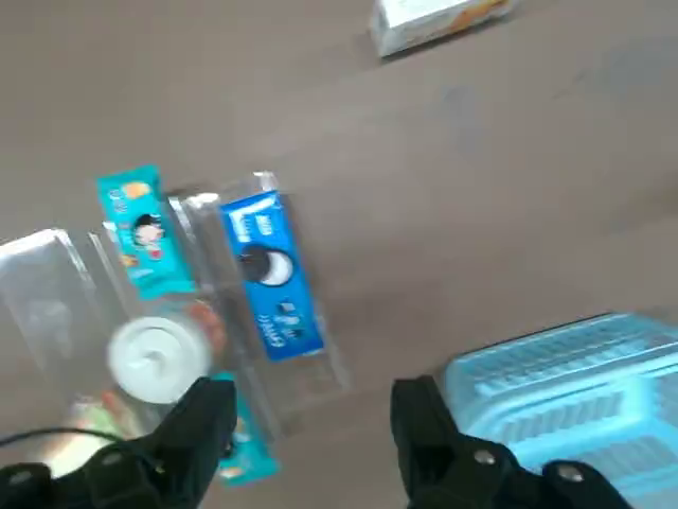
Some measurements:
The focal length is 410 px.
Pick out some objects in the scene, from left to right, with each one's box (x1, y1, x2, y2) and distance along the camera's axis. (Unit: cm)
- clear plastic tray: [0, 229, 276, 475]; 51.2 cm
- teal snack packet: [97, 165, 197, 300]; 37.8 cm
- clear plastic tray: [167, 172, 349, 433]; 53.6 cm
- teal snack packet: [214, 372, 280, 486]; 41.4 cm
- blue snack packet: [220, 190, 324, 361]; 42.1 cm
- light blue plastic basket: [444, 314, 678, 509]; 54.3 cm

